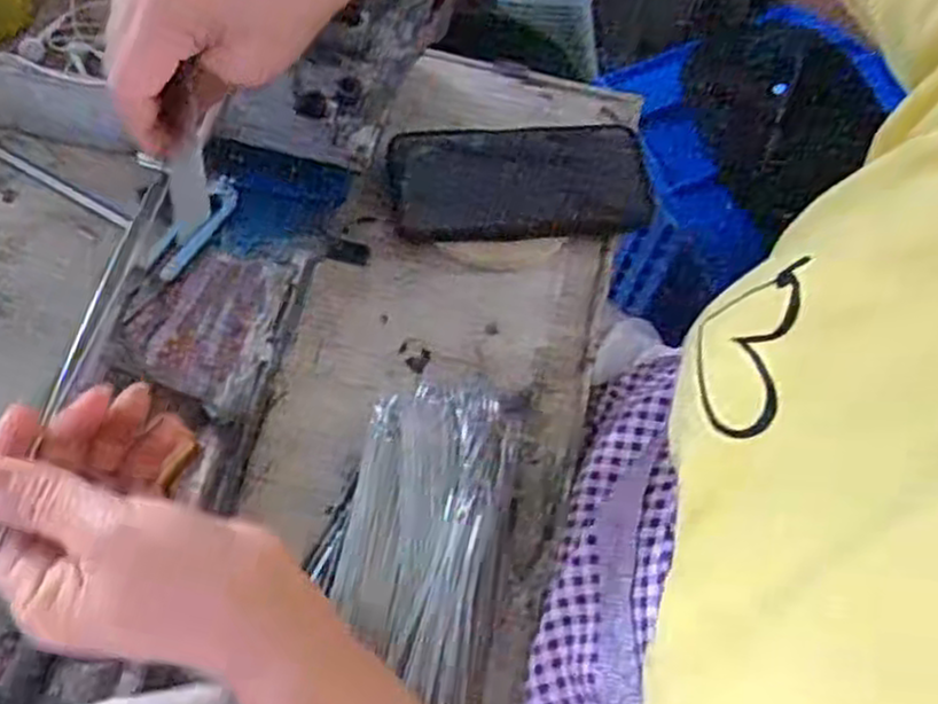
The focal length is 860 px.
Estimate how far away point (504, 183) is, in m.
0.58
